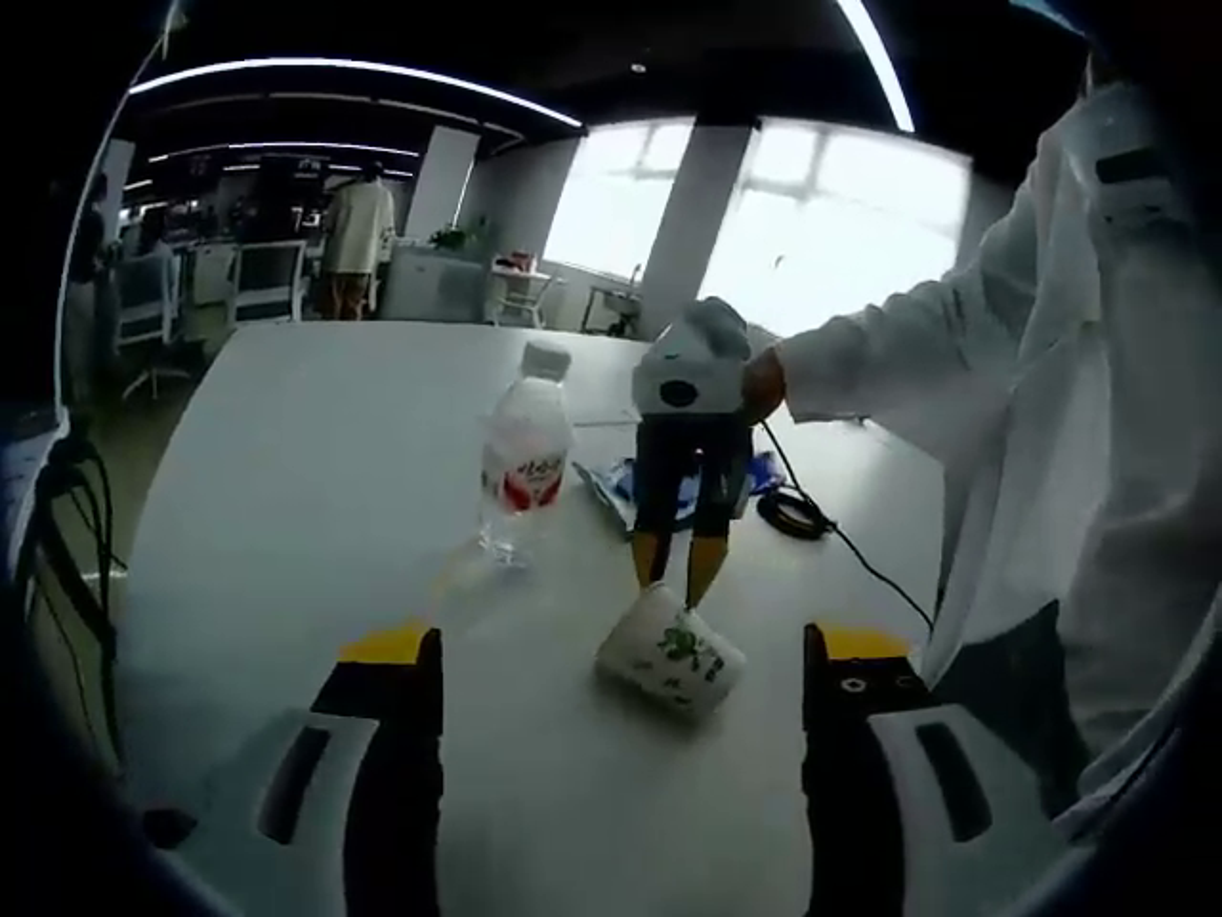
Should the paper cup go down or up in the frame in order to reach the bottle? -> Up.
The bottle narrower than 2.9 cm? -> No.
